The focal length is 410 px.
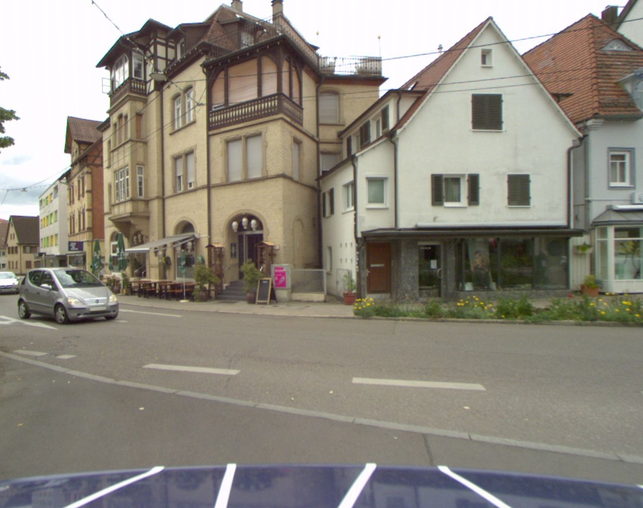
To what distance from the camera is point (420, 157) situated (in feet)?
52.0

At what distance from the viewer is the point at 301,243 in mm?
19312

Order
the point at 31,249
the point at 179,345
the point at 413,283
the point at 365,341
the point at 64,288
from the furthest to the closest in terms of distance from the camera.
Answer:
the point at 31,249
the point at 413,283
the point at 64,288
the point at 365,341
the point at 179,345

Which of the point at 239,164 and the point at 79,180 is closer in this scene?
the point at 239,164

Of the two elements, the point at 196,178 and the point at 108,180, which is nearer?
the point at 196,178

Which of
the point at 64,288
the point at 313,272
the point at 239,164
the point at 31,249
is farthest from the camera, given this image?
the point at 31,249

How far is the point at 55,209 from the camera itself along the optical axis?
158 feet

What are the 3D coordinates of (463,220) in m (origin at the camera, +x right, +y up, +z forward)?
(4.83, 1.22, 16.34)

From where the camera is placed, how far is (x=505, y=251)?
20.2 m

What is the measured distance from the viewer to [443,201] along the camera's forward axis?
53.0 ft

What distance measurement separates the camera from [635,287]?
1747 centimetres

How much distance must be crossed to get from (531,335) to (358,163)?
26.4ft

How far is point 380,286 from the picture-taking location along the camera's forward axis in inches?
643

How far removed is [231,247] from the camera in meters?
18.7

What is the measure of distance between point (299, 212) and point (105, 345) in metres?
12.2

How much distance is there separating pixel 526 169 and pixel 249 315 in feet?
37.4

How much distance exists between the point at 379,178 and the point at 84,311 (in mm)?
11016

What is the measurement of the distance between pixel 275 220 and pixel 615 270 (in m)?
12.4

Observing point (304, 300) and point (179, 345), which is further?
point (304, 300)

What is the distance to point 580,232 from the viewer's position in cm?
1702

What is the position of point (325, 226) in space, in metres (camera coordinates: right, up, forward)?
(-0.01, 1.27, 19.68)

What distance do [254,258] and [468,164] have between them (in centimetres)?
974

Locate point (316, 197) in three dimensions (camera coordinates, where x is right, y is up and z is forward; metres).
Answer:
(-0.44, 2.83, 21.23)
